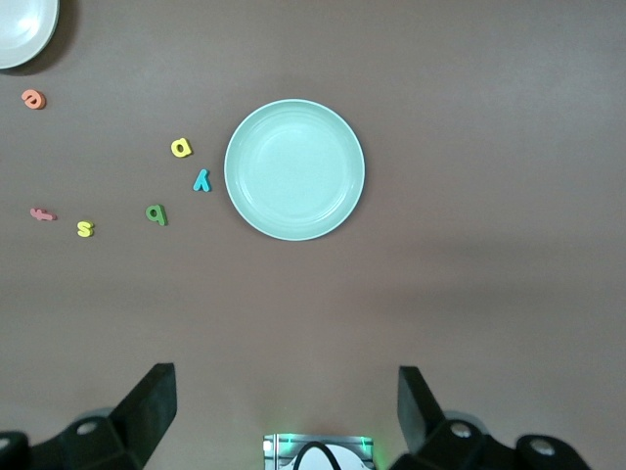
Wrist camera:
Operator: How far past the fingertips, in the pointing direction, is the blue plate @ 294,165 (centimetres)?
Robot: about 40.8 centimeters
Operator: As viewed from the wrist camera, by how much is the blue plate @ 294,165 above or below the gripper's line (centimetres)?
Robot: 11.7 centimeters up
